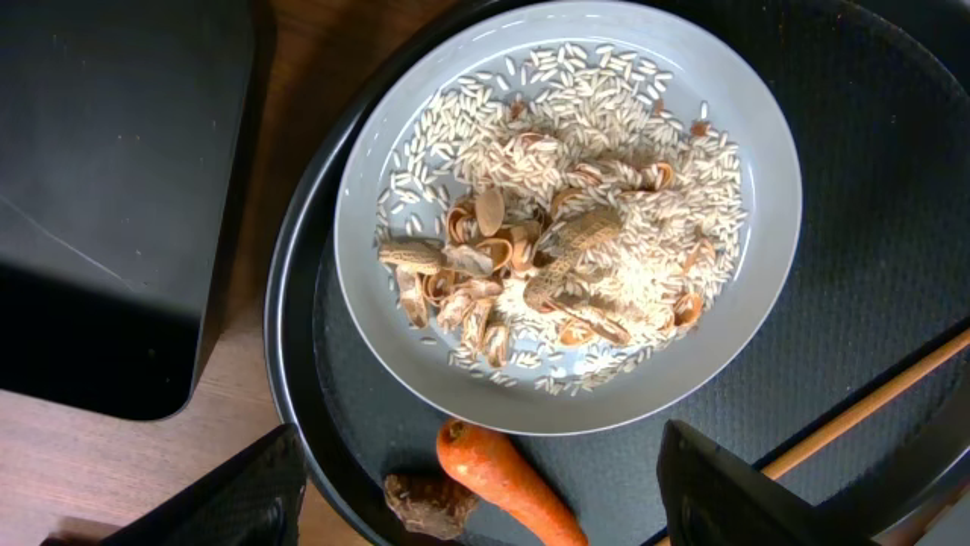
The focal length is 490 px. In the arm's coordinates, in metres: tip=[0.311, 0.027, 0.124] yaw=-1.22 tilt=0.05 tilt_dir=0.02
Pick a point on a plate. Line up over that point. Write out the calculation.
Plate: pixel (772, 214)
Spot straight below the gripper: (480, 242)
Offset right in the image ≈ 0.125 m
Offset up in the image ≈ 0.010 m
Image right, in the arm's axes = (cos(yaw), sin(yaw)) = (cos(-1.22), sin(-1.22)) = (0.344, -0.939)
Image up, in the arm's axes = (-sin(yaw), cos(yaw)) = (0.939, 0.344)
Move = offset right * image right + offset up * image up = 0.125 * (0.344, -0.939) + 0.010 * (0.939, 0.344) = (0.052, -0.114) m
Goal = tip + move = (0.311, 0.027) + (0.052, -0.114) = (0.363, -0.087) m
Distance to move = sqrt(0.052^2 + (-0.114)^2) = 0.125 m
Lined up to begin with (within 0.02 m)? 0.125 >= 0.02, so no
